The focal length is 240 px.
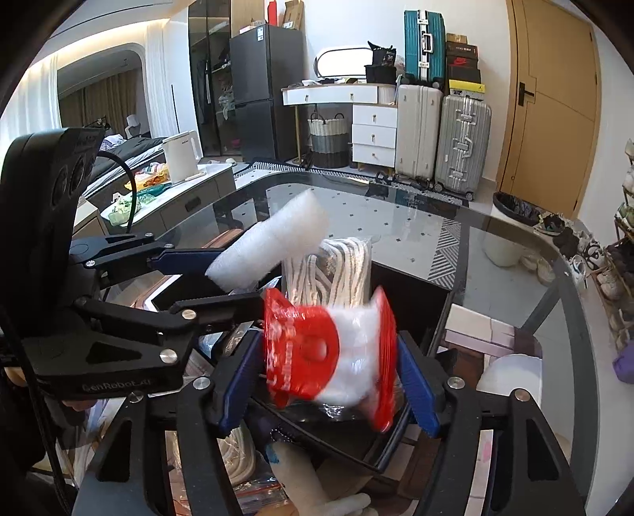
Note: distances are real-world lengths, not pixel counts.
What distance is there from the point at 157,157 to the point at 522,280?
77.39 inches

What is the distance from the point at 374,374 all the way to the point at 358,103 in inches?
74.90

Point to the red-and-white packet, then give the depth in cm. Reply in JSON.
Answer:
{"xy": [329, 353], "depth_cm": 9.8}

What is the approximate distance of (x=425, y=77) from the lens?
1.137 m

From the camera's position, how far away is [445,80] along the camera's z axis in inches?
43.69

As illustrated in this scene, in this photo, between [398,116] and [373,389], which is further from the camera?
[398,116]

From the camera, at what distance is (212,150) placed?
2.494 m

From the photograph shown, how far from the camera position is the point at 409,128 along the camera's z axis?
4.614 feet

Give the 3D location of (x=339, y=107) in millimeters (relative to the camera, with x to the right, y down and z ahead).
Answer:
(95, -1556, 1873)

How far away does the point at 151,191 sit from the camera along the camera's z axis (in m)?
0.819

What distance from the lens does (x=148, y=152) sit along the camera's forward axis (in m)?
1.278

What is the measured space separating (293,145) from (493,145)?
1.848 meters

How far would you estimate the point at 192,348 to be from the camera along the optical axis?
0.095m

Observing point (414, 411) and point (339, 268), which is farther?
point (339, 268)

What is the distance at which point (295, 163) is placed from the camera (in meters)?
2.075

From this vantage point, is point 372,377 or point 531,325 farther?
point 531,325

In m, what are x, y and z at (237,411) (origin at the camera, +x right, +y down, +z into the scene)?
(-0.030, 0.045, 0.067)

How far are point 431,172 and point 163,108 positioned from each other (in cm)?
344.4
